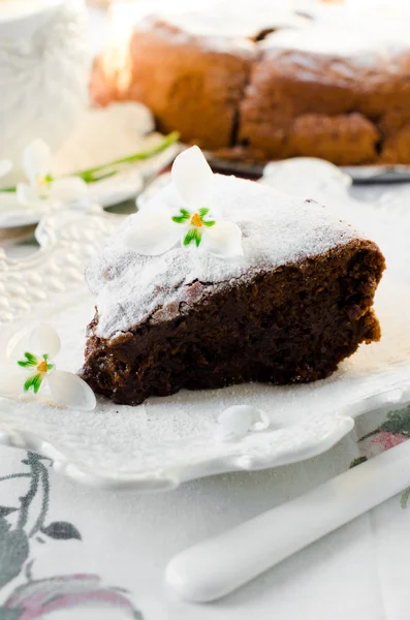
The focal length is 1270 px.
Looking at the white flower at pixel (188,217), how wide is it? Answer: Approximately 1.4 inches
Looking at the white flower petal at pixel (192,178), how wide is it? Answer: Approximately 0.5 inches
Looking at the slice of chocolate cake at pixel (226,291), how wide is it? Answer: Approximately 3.0 inches
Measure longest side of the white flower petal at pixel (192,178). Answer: Approximately 0.8 inches
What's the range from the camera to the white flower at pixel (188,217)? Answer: Approximately 16.7 inches
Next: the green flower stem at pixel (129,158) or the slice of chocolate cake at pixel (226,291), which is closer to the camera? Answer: The slice of chocolate cake
